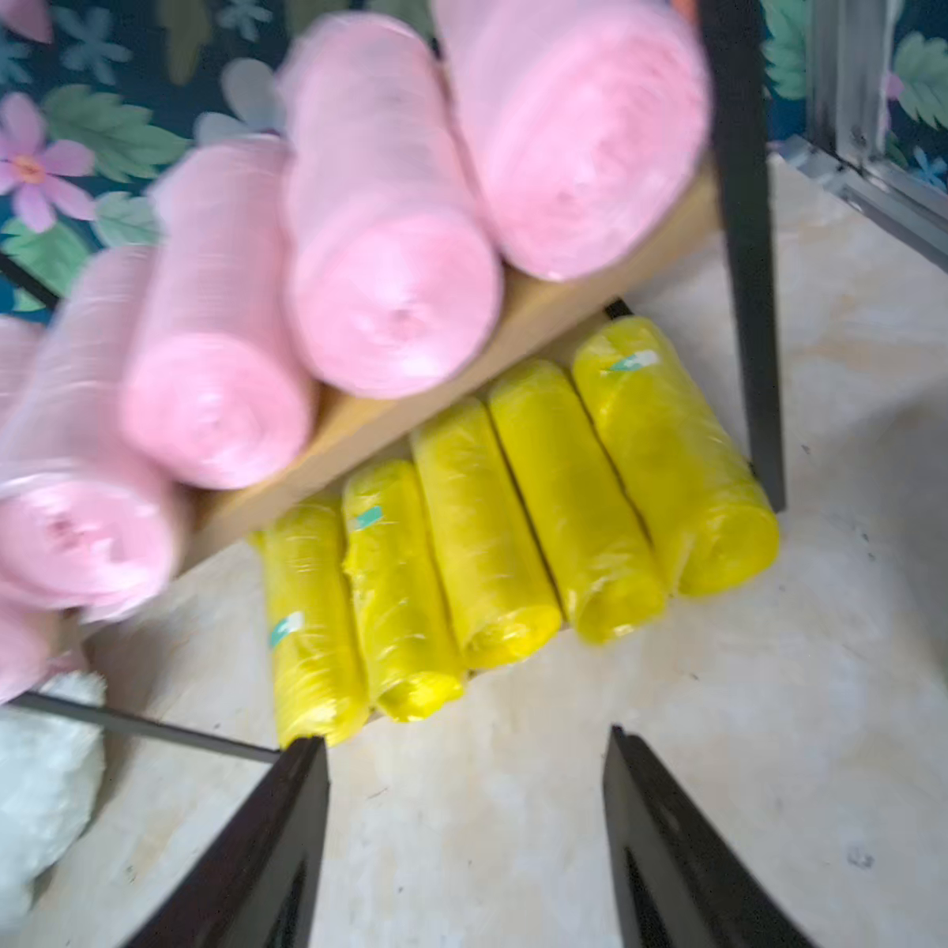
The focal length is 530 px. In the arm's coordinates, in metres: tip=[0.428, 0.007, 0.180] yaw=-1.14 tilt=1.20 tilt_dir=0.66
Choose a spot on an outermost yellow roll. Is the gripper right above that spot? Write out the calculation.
Outermost yellow roll: at (690, 485)
Going straight down, the gripper lands at: (675, 853)
Error right in the image ≈ 0.046 m
Error up in the image ≈ 0.108 m
Image right, in the arm's axes = (cos(yaw), sin(yaw)) = (cos(-1.14), sin(-1.14)) = (0.418, -0.909)
Image up, in the arm's axes = (-sin(yaw), cos(yaw)) = (0.909, 0.418)
Move = error right × image right + error up × image up = 0.046 × (0.418, -0.909) + 0.108 × (0.909, 0.418) = (0.117, 0.003) m
New position = tip + move = (0.428, 0.007) + (0.117, 0.003) = (0.545, 0.010) m
Length of the move = √(0.117² + 0.003²) = 0.117 m
Lined up (within 0.02 m)? 0.117 ≥ 0.02, so no
